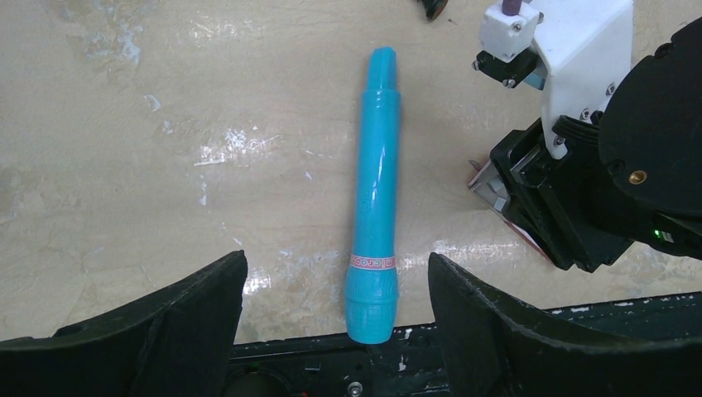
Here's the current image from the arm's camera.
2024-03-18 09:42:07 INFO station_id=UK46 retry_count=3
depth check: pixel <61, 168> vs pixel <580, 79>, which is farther It's pixel <61, 168>.
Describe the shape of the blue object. Long, narrow cylinder
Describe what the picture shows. A long blue cylindrical object lies on a worn, shiny beige surface between two black gripper fingers, with a black and white mechanical device on the right.
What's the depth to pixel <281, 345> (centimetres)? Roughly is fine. About 31 centimetres.
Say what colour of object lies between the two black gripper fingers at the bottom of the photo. A blue object lies between the two black gripper fingers.
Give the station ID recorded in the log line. UK46
